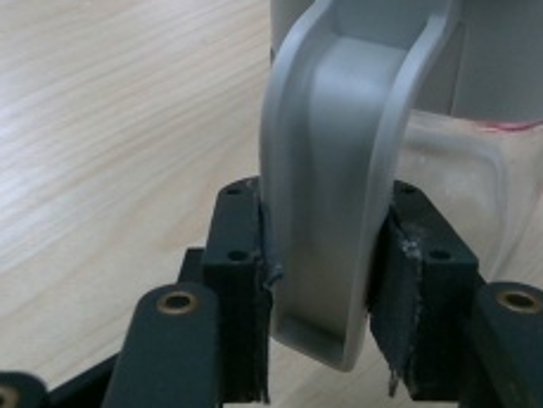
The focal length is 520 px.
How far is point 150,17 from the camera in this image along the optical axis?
0.949 feet

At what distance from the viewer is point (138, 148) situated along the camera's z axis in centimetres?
20.7

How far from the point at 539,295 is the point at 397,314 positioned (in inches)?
0.84

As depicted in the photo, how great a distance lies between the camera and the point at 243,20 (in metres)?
0.28

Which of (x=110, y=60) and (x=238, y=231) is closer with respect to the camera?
(x=238, y=231)

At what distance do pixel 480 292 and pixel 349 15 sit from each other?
0.04m

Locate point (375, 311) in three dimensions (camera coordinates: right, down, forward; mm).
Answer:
(19, 19, 93)

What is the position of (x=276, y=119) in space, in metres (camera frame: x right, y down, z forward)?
(0.001, -0.013, 0.077)

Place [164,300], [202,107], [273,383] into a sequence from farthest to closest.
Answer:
[202,107] > [273,383] > [164,300]

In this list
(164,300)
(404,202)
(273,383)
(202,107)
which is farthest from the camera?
(202,107)

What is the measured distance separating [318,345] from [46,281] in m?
0.10

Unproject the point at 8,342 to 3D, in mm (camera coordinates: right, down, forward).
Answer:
(-75, 39, 148)

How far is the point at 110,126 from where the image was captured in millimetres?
218

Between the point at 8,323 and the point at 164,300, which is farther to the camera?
the point at 8,323

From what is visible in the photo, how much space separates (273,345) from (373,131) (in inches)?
3.19

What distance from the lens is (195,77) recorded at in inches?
9.54

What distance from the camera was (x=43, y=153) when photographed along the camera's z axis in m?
0.21

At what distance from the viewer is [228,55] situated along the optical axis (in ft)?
0.84

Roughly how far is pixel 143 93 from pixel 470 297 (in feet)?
0.63

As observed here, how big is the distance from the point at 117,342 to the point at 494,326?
11.1cm

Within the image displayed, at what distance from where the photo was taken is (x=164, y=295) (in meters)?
0.07

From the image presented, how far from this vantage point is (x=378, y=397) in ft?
0.43
